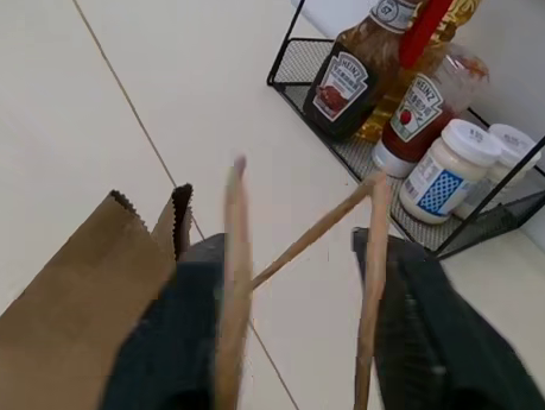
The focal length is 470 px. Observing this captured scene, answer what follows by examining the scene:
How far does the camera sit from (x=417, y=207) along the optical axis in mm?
489

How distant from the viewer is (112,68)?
19.10 inches

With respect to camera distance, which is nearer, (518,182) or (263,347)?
(263,347)

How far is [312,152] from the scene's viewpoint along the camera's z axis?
20.49 inches

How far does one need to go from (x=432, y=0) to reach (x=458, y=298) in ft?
1.561

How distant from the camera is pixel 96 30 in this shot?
52.5 centimetres

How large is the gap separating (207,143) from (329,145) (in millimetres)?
153

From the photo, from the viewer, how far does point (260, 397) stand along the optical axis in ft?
0.970

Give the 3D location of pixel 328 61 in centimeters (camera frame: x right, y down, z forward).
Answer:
(6.2, -16.0, 52.6)

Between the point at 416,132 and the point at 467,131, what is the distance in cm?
5.6

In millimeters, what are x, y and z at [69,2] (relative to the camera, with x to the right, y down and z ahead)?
(-244, -243, 547)

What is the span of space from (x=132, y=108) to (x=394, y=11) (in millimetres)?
280

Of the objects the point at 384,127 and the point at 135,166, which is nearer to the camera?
the point at 135,166

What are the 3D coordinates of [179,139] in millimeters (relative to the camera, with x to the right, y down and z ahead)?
(-89, -63, 446)

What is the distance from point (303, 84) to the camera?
0.619 metres

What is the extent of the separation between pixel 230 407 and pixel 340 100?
48.4 cm

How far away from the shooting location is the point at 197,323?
2.54 inches

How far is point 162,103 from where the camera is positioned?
0.474 meters

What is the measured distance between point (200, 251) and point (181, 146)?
0.371 m

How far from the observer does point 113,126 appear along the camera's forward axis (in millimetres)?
421
